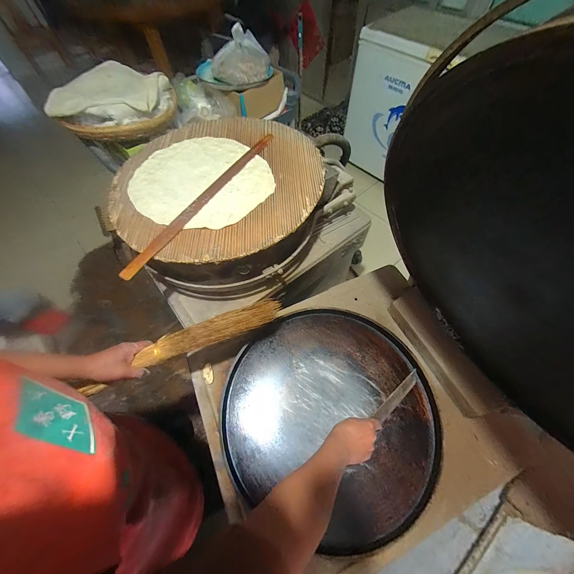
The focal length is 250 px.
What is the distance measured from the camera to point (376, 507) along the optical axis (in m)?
0.540

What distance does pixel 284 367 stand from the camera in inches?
27.23

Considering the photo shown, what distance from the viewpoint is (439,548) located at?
2.295 feet

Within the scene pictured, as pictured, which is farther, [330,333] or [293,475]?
[330,333]

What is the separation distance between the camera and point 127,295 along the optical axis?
1712 millimetres

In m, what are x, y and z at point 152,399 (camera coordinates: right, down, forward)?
(-0.730, 0.614, 1.363)

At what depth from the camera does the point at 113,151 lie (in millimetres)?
1137

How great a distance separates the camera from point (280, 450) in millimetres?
598

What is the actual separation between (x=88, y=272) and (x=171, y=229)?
169.7 cm

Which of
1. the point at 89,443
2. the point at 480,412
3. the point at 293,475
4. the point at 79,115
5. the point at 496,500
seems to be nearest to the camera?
the point at 89,443

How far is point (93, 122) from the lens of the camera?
0.915 meters

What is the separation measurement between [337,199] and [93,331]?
1.700m

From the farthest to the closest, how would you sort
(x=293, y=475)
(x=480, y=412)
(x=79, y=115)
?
(x=79, y=115) > (x=480, y=412) > (x=293, y=475)

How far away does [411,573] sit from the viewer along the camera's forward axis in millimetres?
704

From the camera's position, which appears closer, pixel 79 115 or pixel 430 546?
pixel 430 546

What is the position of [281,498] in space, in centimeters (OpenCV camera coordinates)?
(-0.7, 29.0, 34.4)

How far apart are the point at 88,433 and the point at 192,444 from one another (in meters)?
1.201

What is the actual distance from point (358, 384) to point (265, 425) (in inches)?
10.37

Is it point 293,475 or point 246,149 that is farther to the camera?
point 246,149

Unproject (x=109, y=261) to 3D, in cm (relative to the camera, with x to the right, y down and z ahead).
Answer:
(-136.0, -19.5, 191.7)

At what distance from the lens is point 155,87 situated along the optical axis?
96.6cm

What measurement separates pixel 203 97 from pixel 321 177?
0.945m

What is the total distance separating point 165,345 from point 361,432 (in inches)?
17.88
